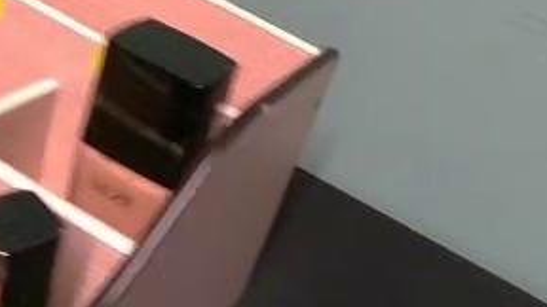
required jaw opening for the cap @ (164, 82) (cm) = 3.7
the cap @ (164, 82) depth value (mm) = 227
